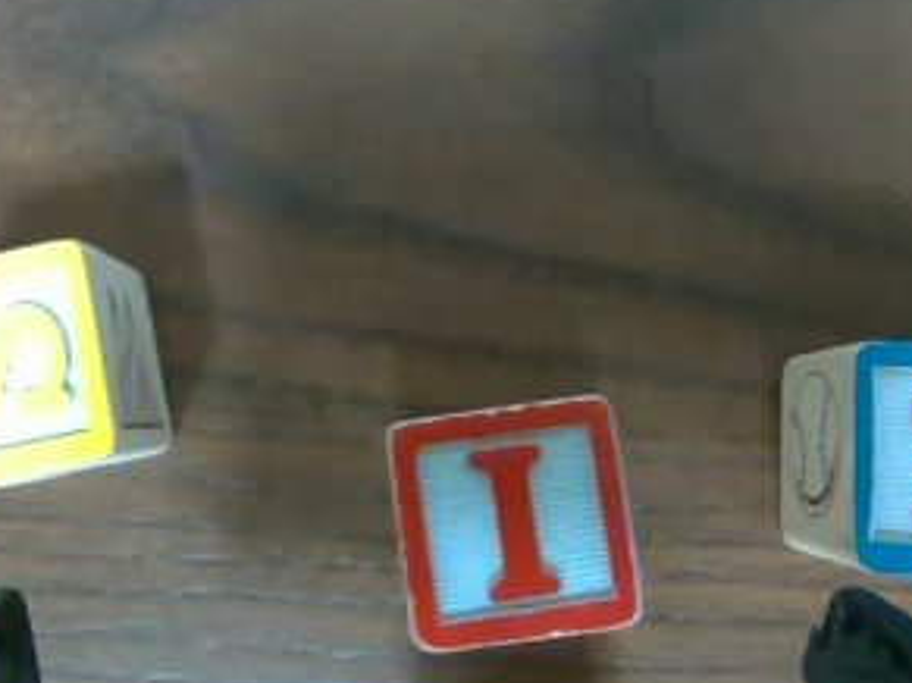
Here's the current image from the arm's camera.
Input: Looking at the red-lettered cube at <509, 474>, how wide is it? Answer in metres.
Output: 0.029
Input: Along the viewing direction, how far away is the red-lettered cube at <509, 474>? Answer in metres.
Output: 0.131
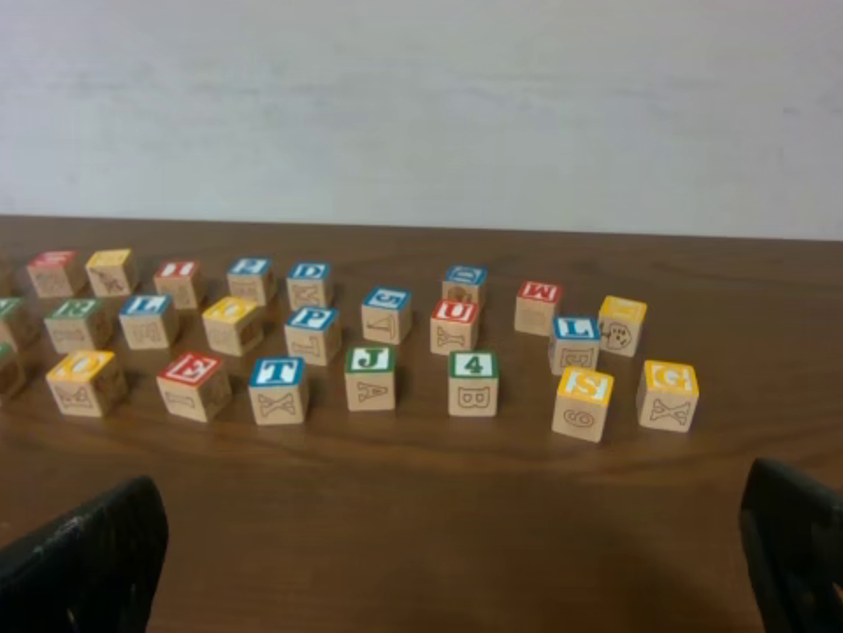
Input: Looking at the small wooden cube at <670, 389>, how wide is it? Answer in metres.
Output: 0.033
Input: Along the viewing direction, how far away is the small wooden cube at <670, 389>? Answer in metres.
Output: 0.337
